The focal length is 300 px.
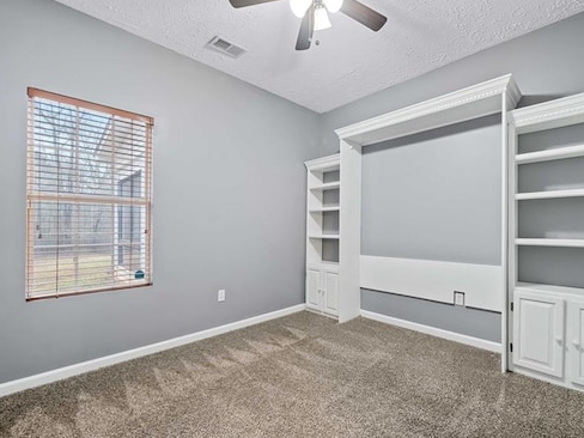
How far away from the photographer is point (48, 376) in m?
2.33

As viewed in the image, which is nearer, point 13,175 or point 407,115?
point 13,175

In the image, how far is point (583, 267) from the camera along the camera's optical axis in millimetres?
2058

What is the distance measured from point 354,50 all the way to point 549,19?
1573 millimetres

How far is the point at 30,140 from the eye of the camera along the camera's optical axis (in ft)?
7.76

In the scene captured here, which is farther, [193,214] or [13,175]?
[193,214]

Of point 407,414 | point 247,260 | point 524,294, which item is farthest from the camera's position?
point 247,260

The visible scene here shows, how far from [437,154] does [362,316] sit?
207 centimetres

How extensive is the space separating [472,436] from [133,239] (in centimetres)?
287

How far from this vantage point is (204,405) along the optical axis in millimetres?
1957

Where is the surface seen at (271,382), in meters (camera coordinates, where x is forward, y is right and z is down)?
(2.19, -0.14, 1.20)

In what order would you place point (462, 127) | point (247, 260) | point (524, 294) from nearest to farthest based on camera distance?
point (524, 294) → point (462, 127) → point (247, 260)

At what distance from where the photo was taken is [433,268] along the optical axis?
2.97 meters

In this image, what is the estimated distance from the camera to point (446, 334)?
9.31 ft

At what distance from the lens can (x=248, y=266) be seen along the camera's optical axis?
3.54 metres

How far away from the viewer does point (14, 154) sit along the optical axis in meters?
2.29

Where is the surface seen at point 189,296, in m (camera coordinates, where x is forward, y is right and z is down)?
(3.07, -0.99, 0.77)

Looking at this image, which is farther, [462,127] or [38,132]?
[462,127]

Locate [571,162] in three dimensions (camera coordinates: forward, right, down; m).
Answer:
(2.14, 2.16, -0.44)

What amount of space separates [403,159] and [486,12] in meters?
1.43

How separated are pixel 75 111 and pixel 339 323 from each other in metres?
3.12

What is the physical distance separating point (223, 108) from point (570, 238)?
11.1 feet

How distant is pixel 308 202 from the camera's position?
13.5ft
